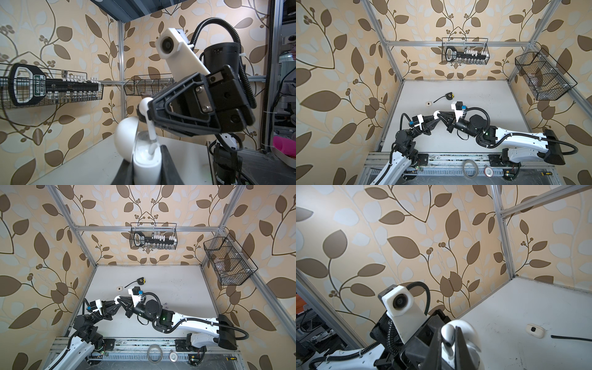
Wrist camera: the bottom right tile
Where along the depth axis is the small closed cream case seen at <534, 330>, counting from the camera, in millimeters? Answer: 391 millimeters
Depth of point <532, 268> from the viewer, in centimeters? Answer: 66.5 centimeters
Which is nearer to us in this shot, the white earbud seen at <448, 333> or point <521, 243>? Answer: The white earbud seen at <448, 333>
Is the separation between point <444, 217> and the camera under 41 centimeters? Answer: No
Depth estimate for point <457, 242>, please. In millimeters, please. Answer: 617 millimeters
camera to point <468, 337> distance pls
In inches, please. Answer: 3.9 inches
